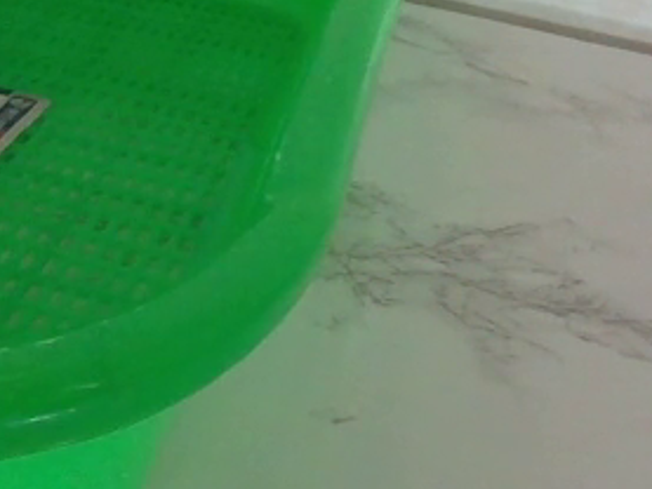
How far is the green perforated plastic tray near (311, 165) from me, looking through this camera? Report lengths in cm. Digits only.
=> 16.5
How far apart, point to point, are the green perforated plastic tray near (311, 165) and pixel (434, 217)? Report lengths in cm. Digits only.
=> 16.2
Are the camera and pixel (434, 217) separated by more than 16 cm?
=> Yes
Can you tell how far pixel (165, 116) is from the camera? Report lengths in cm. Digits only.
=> 34.0
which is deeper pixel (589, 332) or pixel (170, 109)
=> pixel (170, 109)
